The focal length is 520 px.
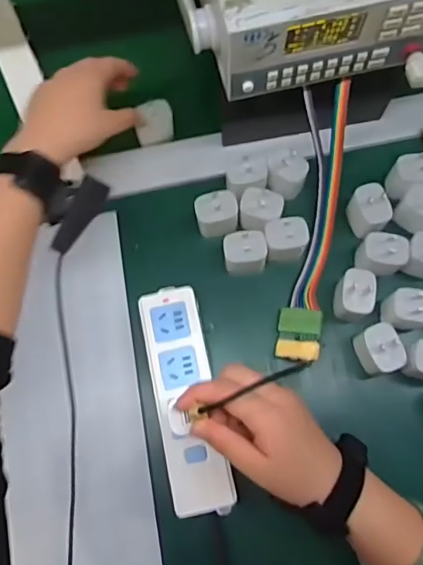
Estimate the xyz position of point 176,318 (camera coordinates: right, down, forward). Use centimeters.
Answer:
(-3.3, 3.2, 48.9)

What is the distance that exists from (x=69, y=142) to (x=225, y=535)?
36.2 cm

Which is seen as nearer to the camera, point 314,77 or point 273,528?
point 314,77

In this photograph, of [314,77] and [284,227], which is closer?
[314,77]

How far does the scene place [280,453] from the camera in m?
0.394

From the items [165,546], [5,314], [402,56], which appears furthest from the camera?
[165,546]

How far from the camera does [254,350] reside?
50.8 cm

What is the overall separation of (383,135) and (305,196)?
151 millimetres

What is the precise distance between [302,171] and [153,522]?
1.147ft

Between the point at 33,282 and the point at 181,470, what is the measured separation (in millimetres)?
213

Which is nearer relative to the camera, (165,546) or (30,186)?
(30,186)

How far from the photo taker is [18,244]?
395 millimetres

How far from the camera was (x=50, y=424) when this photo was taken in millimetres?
488

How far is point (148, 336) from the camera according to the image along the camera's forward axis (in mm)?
489

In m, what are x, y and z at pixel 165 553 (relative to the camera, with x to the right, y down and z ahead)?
(-0.039, 0.231, 0.471)

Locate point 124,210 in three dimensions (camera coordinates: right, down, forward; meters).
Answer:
(-0.092, -0.078, 0.540)

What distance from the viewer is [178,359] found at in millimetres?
481

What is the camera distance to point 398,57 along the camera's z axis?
0.427 m

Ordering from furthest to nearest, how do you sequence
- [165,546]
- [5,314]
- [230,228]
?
[230,228], [165,546], [5,314]

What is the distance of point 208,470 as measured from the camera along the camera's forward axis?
0.461 m

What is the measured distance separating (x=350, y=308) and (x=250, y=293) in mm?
103

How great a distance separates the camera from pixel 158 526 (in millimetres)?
476

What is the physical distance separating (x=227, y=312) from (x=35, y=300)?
0.183m
